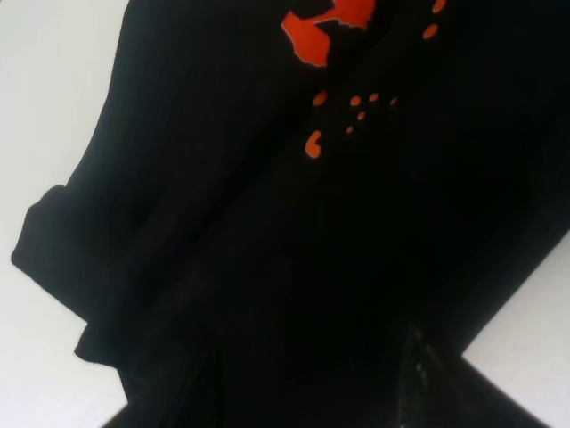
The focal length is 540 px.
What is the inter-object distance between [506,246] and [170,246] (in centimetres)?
11.2

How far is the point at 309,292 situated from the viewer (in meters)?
0.177

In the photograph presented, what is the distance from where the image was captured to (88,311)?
205 millimetres

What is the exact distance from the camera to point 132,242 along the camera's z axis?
7.87 inches

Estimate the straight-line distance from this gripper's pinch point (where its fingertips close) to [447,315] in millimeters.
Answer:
62

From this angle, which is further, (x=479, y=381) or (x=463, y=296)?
(x=463, y=296)

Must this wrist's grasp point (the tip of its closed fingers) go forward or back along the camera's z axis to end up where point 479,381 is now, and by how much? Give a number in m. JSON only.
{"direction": "back", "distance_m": 0.029}

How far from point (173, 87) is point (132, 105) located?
0.059ft

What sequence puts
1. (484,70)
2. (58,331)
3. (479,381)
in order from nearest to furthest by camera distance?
(479,381)
(484,70)
(58,331)

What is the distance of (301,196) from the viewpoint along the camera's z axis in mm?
178

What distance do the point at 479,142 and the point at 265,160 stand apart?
0.069 meters

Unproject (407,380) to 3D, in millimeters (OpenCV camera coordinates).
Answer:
(25, 35, 117)

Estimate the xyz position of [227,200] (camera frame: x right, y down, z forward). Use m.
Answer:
(-0.022, -0.006, 0.188)

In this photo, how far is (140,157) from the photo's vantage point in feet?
0.660

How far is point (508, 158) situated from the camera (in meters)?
0.161

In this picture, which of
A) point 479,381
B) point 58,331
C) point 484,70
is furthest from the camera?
point 58,331

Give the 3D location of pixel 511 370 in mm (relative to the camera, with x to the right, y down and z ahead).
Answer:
(66, 46, 162)

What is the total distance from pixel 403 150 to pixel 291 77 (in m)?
0.046

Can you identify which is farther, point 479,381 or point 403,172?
point 403,172

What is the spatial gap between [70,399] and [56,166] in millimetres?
93

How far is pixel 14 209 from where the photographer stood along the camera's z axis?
23.0 cm

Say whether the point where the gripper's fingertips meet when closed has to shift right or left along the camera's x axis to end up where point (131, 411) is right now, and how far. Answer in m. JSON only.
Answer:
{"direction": "left", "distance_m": 0.029}

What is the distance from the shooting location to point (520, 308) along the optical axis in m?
0.163

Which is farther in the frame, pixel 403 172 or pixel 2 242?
pixel 2 242

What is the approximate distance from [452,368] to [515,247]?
7.7 centimetres

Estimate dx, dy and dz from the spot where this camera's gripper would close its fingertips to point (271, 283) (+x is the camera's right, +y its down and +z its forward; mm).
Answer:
(-10, -8, 56)

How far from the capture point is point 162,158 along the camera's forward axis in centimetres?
19.8
